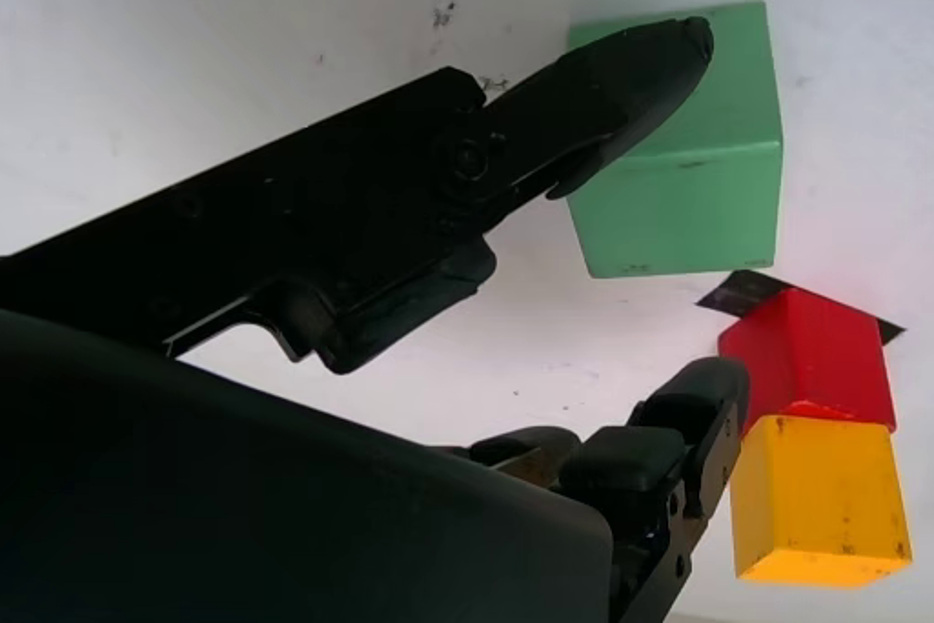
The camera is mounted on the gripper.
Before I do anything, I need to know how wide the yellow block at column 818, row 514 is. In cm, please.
5.8

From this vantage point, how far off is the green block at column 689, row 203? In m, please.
0.165

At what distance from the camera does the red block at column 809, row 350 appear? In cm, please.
25.8

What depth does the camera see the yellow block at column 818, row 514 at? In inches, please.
9.3

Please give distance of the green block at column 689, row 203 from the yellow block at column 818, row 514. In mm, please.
127

